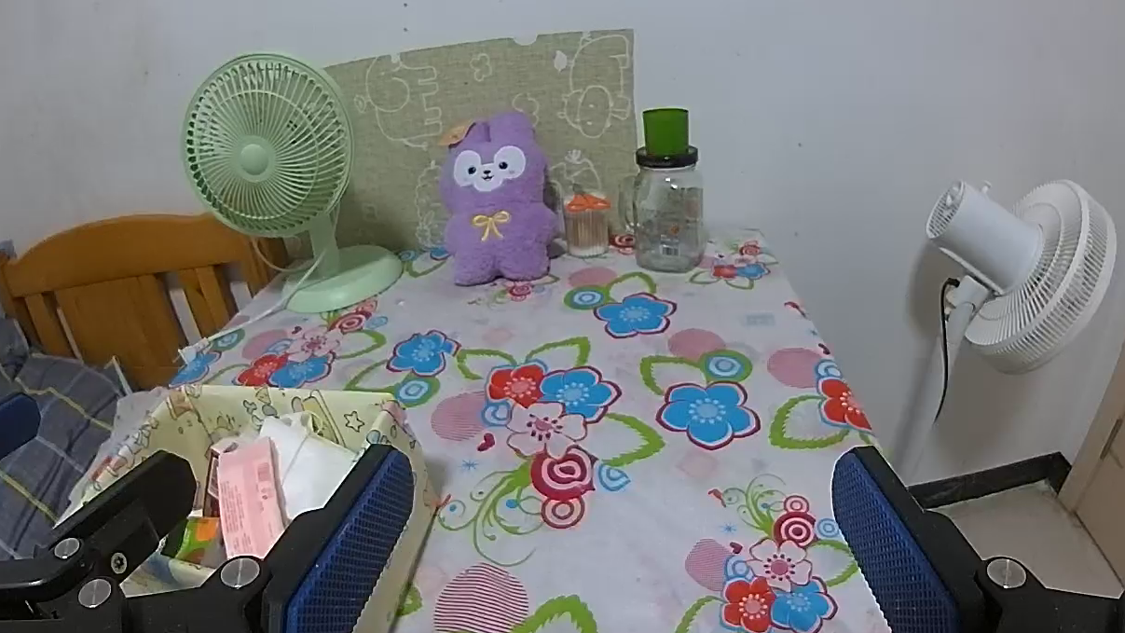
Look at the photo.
Operator: How distant is the pink packet near [254, 521] from the purple plush near [498, 231] in cm? Just the number.
Robot: 46.3
Operator: How broad is the purple plush near [498, 231] in cm? Just the number.
Robot: 12.3
Operator: Report the depth value at the pink packet near [254, 521]. Use cm. Just the number.
Robot: 24.5
